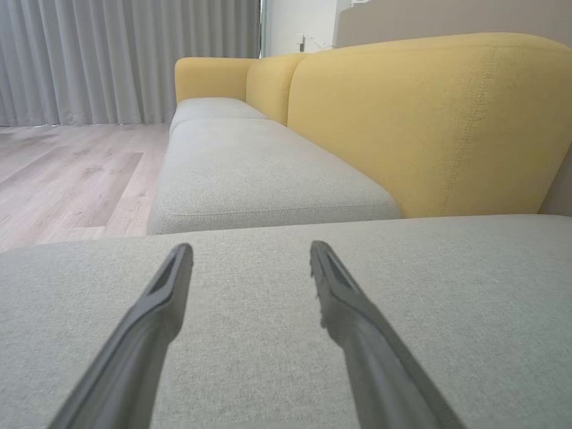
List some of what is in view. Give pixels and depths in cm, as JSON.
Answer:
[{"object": "yellow backrest", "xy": [432, 120], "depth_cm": 67.9}]

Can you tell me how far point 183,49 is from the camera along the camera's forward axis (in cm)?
322.9

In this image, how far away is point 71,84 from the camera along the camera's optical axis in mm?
3003

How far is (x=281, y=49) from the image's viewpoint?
268.3cm

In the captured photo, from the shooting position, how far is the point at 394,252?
1.318 feet

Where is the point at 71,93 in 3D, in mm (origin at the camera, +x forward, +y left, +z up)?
(3041, 2358, 1346)

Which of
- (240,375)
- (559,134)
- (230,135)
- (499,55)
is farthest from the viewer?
(230,135)

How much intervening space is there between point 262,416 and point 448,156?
635 millimetres

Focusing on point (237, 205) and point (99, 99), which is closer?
point (237, 205)

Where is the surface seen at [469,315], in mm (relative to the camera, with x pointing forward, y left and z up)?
(300, -175, -96)

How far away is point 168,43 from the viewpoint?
3.164 m

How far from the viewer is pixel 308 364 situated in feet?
0.770

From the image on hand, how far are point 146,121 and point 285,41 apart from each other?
6.116ft

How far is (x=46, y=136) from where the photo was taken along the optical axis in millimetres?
2585

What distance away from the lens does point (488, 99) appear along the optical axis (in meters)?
0.601

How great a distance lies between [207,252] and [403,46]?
78.5cm

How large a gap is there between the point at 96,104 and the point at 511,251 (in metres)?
3.893

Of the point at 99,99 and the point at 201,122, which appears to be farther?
the point at 99,99
